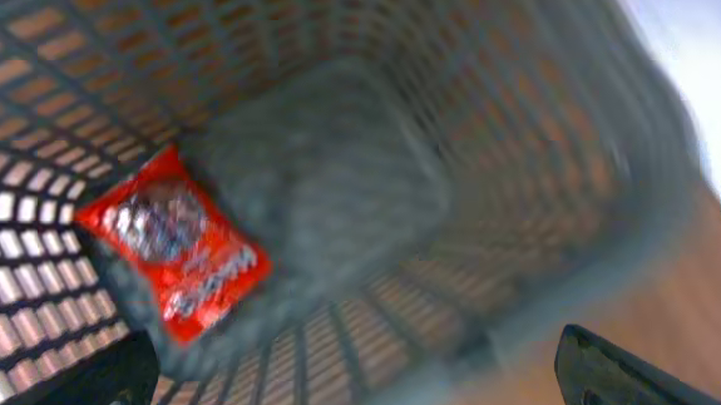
Do you think the spot at pixel x=423, y=28 or the spot at pixel x=322, y=58 is closer to the camera? Answer: spot at pixel x=423, y=28
How far back from the lens is the spot at pixel x=465, y=346? Measure in centimetres. Number only. Answer: 20.2
What's the camera depth reading for the spot at pixel x=484, y=173? Measure in centimetres. Number only. Answer: 37.9
I'd like the distance from the camera to the spot at pixel x=685, y=34. Measure in centimetres. Number only. Answer: 45.6
